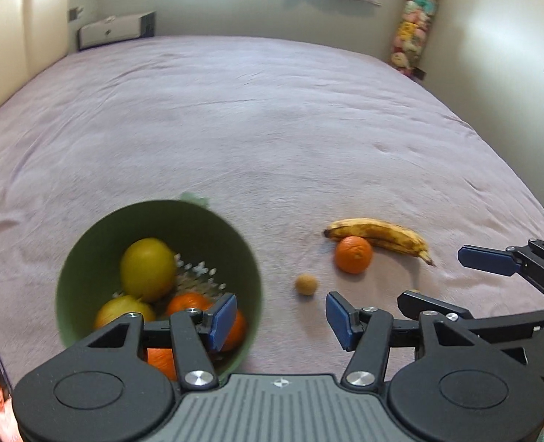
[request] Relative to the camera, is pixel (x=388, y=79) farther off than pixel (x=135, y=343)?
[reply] yes
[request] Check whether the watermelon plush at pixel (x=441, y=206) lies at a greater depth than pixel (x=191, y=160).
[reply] not found
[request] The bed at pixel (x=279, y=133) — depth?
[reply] approx. 541 mm
